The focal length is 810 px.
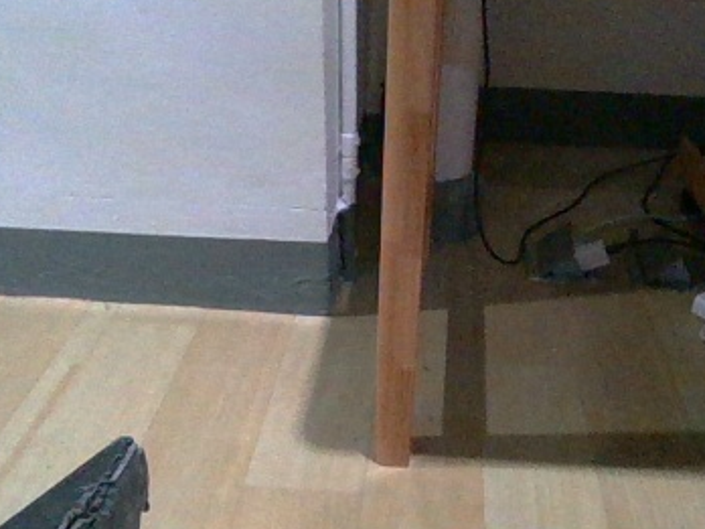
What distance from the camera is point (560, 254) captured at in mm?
1225

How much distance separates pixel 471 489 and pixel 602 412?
209mm

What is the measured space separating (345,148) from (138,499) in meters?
0.92

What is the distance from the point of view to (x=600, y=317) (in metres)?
1.09

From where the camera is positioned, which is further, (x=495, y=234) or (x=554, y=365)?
(x=495, y=234)

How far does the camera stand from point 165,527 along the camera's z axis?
0.77 m

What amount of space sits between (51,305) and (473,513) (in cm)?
65.2

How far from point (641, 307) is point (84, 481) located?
3.650ft

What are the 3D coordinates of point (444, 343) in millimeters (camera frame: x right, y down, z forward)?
(119, 102, 1033)

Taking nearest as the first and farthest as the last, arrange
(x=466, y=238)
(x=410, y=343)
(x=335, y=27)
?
(x=410, y=343) → (x=335, y=27) → (x=466, y=238)

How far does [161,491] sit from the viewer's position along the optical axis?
32.02 inches

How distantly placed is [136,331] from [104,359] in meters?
0.07

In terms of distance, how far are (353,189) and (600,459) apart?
45.4 centimetres

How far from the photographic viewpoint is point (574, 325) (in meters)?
1.07

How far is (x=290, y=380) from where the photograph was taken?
96.9cm

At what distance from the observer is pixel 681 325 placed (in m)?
1.07

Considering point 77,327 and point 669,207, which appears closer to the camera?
point 77,327

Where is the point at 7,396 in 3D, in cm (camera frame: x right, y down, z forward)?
(-39.8, 15.3, 94.6)

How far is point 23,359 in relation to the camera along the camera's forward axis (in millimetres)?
1006

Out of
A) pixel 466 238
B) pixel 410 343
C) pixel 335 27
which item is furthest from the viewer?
pixel 466 238

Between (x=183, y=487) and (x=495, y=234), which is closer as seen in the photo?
(x=183, y=487)

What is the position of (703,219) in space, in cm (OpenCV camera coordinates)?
(58.7, -7.4, 132.4)

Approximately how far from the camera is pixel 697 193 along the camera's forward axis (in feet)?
4.36
